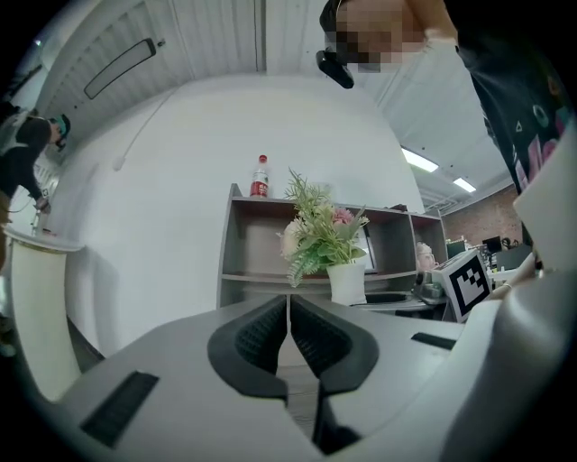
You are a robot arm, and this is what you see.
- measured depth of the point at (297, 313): 8.8 centimeters
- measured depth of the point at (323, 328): 6.4 centimeters
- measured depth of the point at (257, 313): 7.2 centimeters
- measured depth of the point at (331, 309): 7.3 centimeters
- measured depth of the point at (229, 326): 5.6 centimeters
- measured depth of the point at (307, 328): 7.7 centimeters
